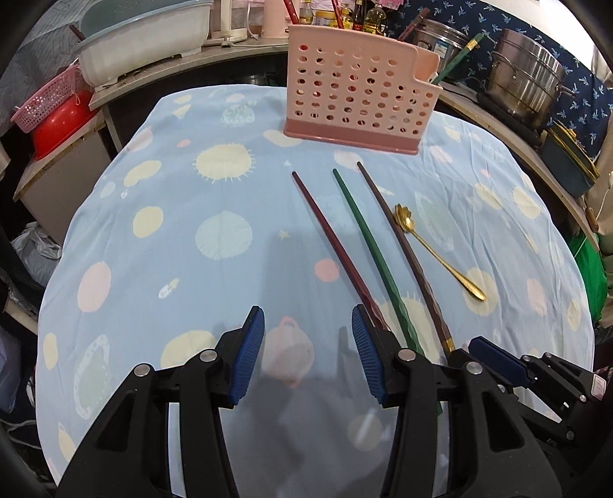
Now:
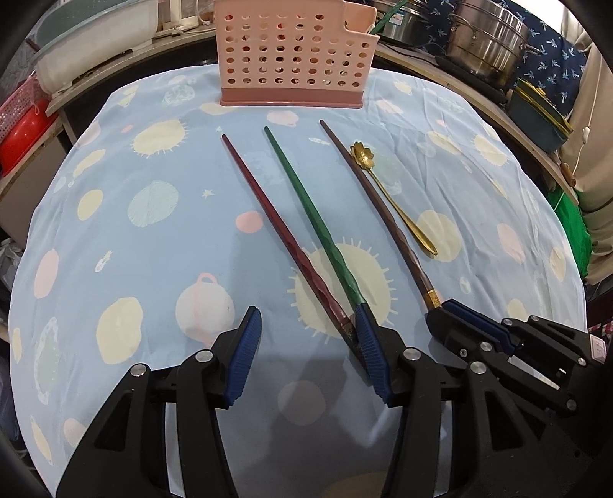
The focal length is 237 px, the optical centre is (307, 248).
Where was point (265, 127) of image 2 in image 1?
[334, 170]
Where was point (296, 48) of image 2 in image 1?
[366, 90]
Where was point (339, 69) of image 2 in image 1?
[402, 116]
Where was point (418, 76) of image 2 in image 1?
[463, 117]
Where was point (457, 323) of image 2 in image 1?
moved
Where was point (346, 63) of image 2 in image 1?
[409, 111]
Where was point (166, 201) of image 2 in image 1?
[240, 236]
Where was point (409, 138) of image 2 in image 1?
[460, 192]
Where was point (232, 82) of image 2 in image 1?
[299, 114]
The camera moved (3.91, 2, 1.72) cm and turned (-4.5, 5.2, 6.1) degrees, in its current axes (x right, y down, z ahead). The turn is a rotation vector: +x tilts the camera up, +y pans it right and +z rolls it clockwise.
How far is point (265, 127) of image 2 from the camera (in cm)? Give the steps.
In image 1: (334, 170)
Lens distortion: too large to triangulate
Estimated depth: about 21.4 cm
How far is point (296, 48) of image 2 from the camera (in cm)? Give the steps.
In image 1: (366, 90)
Lens distortion: too large to triangulate
Estimated depth: about 19.3 cm
